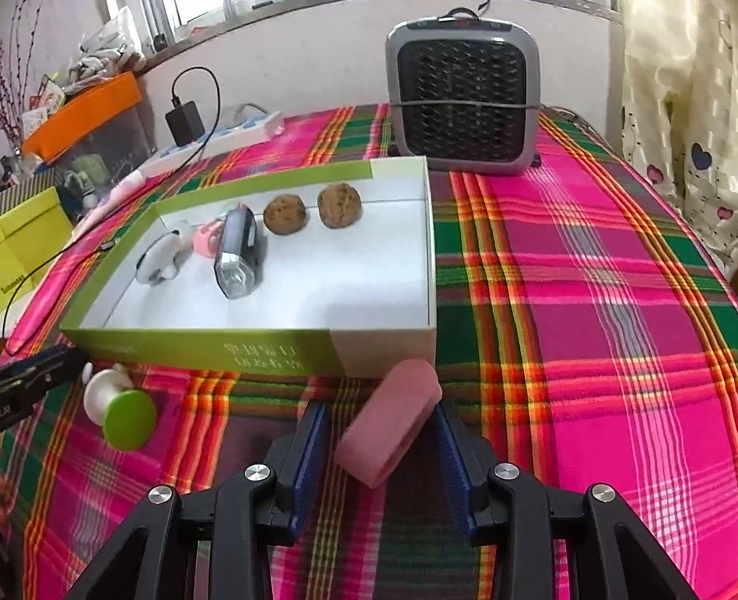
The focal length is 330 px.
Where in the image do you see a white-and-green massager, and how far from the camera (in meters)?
[120, 411], 0.116 meters

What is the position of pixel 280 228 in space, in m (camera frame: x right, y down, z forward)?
(-0.060, -0.049, 0.218)

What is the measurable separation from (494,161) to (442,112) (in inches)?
2.15

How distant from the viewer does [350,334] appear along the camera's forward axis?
0.390ft

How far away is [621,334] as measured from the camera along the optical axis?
13.3cm

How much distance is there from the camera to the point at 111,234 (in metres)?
0.319

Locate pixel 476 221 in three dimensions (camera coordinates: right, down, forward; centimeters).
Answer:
(7.0, -5.3, 20.8)

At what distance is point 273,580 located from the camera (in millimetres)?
87

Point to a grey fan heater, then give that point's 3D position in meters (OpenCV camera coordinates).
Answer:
(462, 97), at (0.066, -0.148, 0.203)

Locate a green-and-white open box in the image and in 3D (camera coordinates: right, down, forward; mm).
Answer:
(207, 349), at (-74, 22, 139)

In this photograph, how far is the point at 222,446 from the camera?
128 mm

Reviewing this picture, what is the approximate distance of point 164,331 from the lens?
0.432 ft

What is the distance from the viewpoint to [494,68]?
181 millimetres

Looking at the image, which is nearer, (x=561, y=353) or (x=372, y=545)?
(x=372, y=545)

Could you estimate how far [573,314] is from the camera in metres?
0.148

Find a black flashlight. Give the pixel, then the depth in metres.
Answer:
(239, 250), 0.182 metres

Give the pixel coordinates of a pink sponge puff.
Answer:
[389,426]

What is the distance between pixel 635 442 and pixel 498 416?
2.62 inches

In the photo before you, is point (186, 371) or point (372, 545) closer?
point (372, 545)

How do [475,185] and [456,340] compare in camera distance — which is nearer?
[456,340]

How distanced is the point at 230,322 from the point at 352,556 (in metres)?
0.137

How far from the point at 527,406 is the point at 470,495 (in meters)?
0.068
